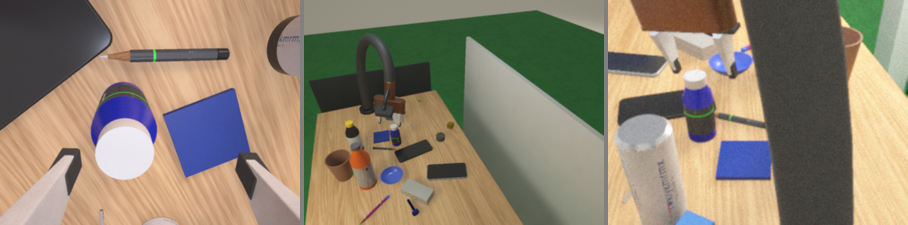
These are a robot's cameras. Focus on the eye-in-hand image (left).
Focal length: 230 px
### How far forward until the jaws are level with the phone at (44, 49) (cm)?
~9.6 cm

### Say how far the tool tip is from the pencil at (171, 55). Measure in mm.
~111 mm

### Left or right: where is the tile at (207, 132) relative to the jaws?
Right

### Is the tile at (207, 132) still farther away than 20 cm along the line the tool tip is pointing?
No

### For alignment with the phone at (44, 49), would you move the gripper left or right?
Left

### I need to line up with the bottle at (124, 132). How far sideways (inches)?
Left by 0.7 in

